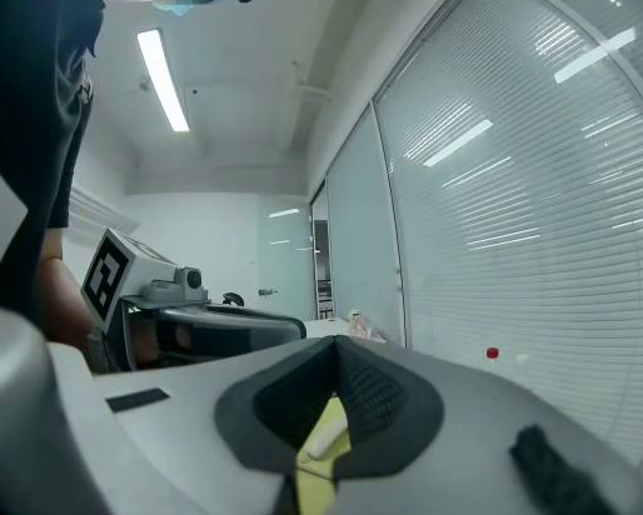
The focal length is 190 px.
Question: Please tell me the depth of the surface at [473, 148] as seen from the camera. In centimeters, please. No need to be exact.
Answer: 50 centimeters

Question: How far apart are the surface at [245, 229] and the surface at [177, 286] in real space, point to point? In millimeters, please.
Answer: 2792 millimeters

